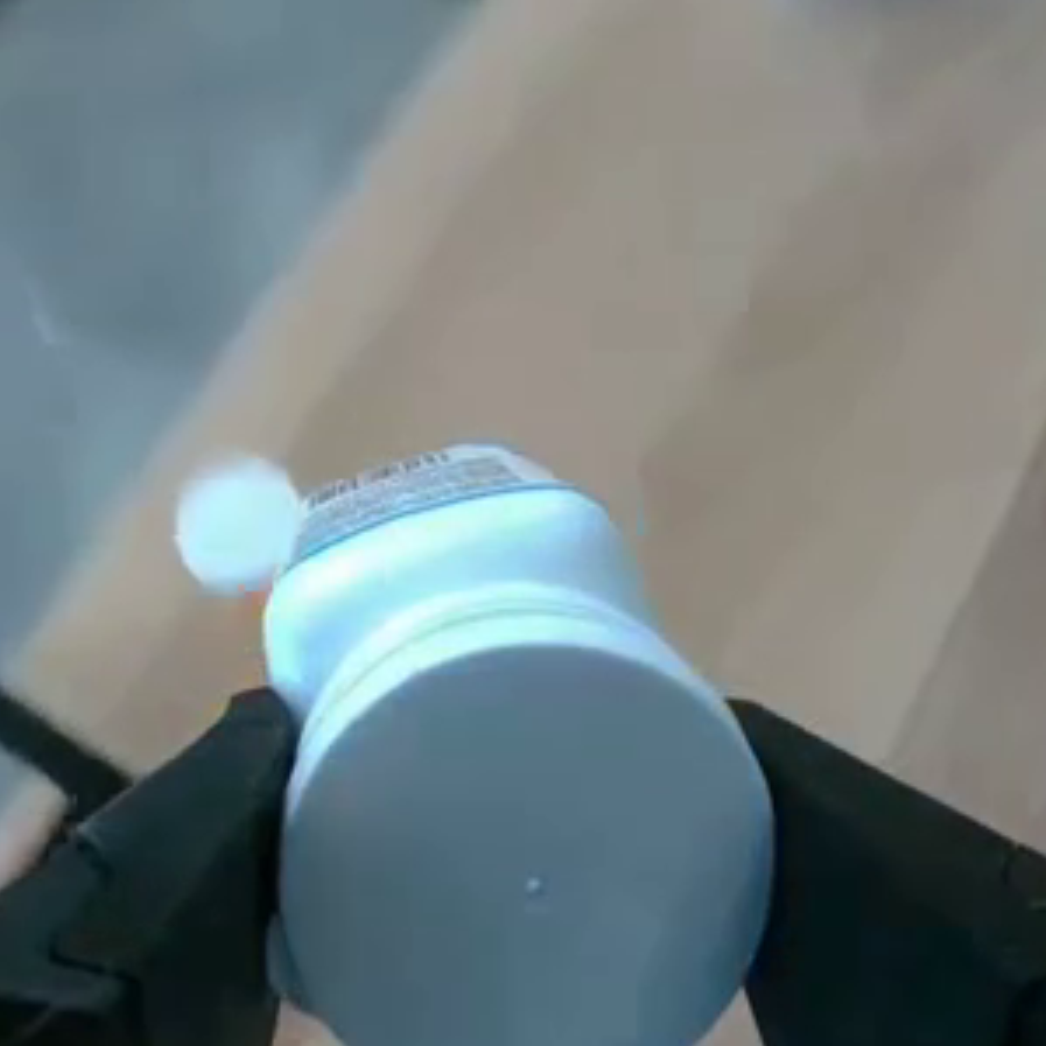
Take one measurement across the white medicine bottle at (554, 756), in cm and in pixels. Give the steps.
Actual size ≈ 3.5 cm
Endpoints: (280, 814), (735, 718)
Apparent size = √((735 − 280)² + (814 − 718)²) = 465 px
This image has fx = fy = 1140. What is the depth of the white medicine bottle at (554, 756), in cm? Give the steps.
Distance from the camera = focal length × actual size / apparent size = 1140 × 3.5 / 465 = 8.6 cm
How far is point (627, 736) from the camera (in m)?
0.085
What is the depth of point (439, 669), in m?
0.084
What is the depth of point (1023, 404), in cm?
27.6
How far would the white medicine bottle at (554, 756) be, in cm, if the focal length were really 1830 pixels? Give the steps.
Distance from the camera = focal length × actual size / apparent size = 1830 × 3.5 / 465 = 13.8 cm
